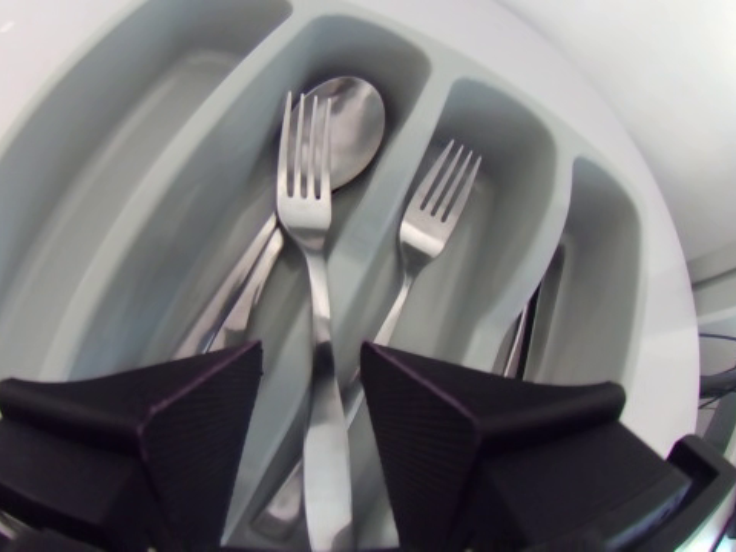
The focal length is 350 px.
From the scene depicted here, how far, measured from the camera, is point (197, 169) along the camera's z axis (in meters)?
0.100

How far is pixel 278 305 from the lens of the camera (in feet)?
0.440

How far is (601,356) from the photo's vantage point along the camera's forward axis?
0.133 metres

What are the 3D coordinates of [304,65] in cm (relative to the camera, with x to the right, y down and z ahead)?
(-2.5, -9.3, 13.3)

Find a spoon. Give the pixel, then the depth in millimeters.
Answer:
(353, 114), 140 millimeters

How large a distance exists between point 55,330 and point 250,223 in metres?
0.108

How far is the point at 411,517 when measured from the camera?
0.071 meters

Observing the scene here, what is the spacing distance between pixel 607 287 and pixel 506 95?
0.337ft

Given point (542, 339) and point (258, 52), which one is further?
point (542, 339)

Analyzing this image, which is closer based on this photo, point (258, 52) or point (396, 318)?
point (258, 52)

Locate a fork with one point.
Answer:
(305,230)

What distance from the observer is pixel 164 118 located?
14.7 cm

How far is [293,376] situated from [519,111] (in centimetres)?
14.3

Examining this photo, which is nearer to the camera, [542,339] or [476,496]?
[476,496]

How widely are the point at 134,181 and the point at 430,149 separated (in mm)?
145

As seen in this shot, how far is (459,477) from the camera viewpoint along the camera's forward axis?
0.052 meters

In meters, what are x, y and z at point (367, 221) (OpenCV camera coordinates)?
(0.000, -0.019, 0.120)

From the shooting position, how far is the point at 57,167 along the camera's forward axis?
0.121 meters

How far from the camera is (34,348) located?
10.4 centimetres
